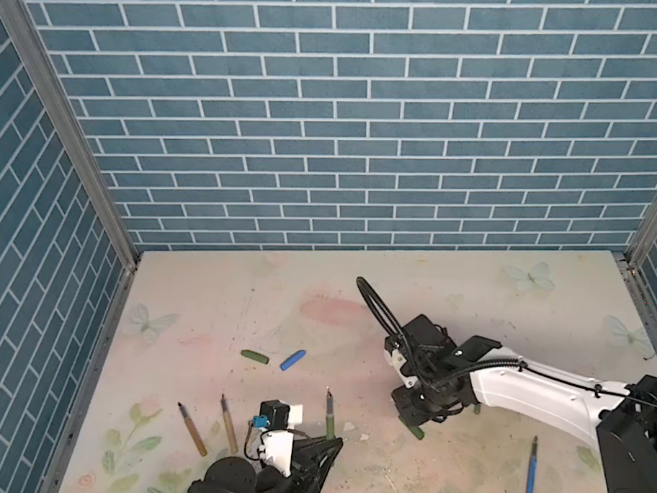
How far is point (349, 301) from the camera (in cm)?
116.1
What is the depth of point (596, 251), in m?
1.26
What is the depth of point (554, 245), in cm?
125.6
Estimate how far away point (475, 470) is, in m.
0.91
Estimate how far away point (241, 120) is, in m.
1.00
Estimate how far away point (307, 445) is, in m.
0.72
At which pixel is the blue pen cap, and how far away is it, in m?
(295, 357), 1.054 m
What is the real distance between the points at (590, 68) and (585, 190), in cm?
27.9
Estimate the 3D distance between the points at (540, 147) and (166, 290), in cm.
85.1
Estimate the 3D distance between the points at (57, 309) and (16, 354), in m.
0.14
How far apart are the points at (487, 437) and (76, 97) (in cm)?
96.8
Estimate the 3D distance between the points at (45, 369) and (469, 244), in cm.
91.0
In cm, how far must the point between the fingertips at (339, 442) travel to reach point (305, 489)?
11.0
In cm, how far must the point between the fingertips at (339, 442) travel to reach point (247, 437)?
15.8
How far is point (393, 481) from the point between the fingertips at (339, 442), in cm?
19.4
